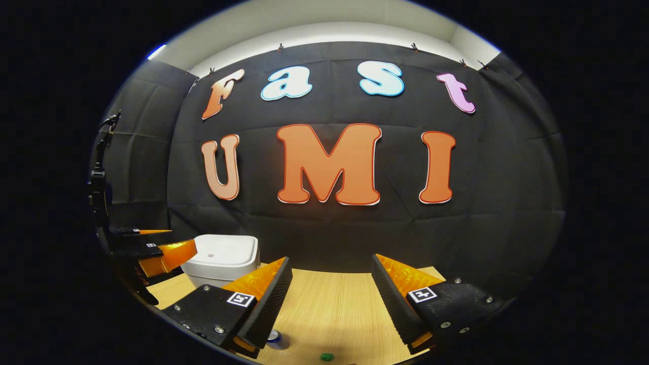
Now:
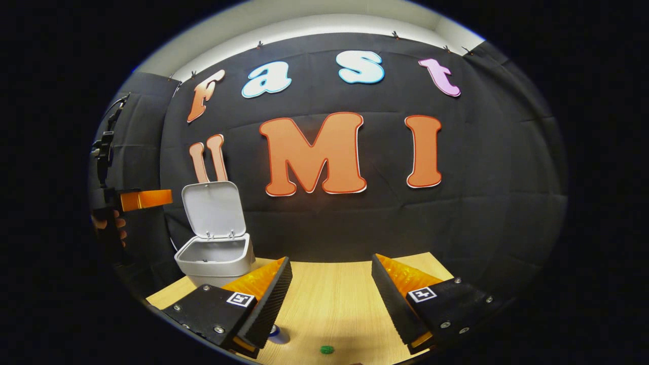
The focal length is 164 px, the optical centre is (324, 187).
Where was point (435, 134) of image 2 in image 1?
[449, 150]
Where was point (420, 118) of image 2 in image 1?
[436, 134]
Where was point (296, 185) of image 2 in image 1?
[309, 193]
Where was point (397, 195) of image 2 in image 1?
[408, 210]
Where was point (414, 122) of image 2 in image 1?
[430, 138]
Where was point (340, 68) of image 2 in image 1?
[362, 78]
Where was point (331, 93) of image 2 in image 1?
[351, 103]
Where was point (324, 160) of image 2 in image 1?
[340, 170]
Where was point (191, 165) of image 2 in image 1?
[202, 162]
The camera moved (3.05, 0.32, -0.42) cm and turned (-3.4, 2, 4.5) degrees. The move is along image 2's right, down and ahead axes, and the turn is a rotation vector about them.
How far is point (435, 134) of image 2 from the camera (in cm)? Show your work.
In image 1: (449, 150)
Lens distortion: too large to triangulate
Depth by eye ≈ 54.8 cm
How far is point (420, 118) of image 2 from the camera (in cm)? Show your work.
In image 1: (436, 134)
Lens distortion: too large to triangulate
Depth by eye ≈ 53.9 cm
